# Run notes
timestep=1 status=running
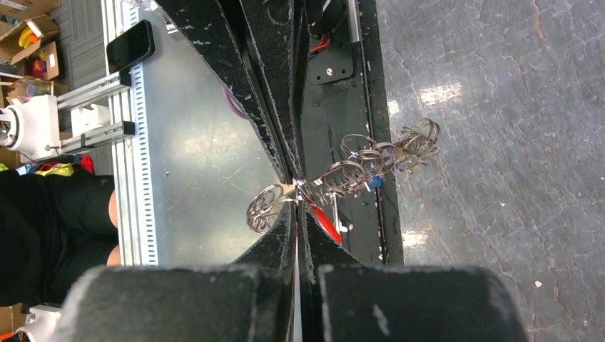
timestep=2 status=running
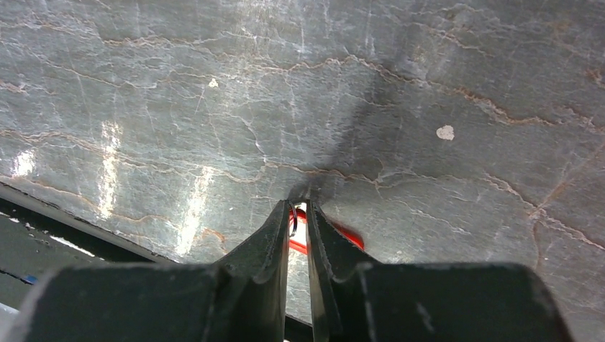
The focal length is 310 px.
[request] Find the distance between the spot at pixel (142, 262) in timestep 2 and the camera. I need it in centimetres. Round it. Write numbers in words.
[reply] Twenty-one centimetres.
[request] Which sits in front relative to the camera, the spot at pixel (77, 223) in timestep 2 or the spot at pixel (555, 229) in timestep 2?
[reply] The spot at pixel (555, 229) in timestep 2.
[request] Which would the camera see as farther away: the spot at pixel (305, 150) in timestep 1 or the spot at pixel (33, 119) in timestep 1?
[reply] The spot at pixel (33, 119) in timestep 1.
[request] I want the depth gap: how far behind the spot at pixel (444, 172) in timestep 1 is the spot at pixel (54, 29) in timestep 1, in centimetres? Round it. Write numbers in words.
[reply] One hundred eighty centimetres.
